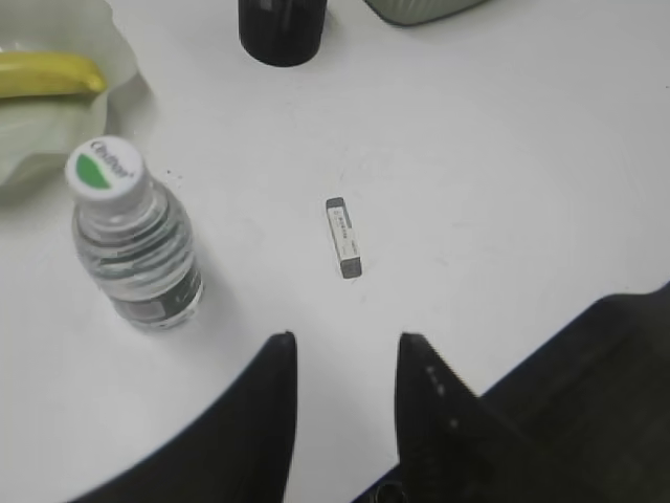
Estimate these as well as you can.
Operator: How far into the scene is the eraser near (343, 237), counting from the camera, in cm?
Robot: 39.8 cm
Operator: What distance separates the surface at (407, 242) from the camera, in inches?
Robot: 16.3 in
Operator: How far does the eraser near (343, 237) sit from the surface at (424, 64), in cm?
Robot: 20.6 cm
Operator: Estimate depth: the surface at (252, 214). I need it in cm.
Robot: 40.2 cm
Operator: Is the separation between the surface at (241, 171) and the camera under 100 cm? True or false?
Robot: true
